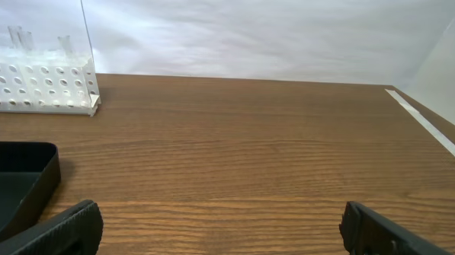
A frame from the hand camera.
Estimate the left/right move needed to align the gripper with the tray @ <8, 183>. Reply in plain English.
It comes to 0.261 m to the left.

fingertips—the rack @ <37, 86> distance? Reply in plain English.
About 0.434 m.

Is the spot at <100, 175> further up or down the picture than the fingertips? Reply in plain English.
The spot at <100, 175> is further up in the picture.

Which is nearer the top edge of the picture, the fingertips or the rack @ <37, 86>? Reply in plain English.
The rack @ <37, 86> is nearer the top of the picture than the fingertips.

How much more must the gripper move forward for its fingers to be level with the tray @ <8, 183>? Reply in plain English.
Close to 0.130 m.

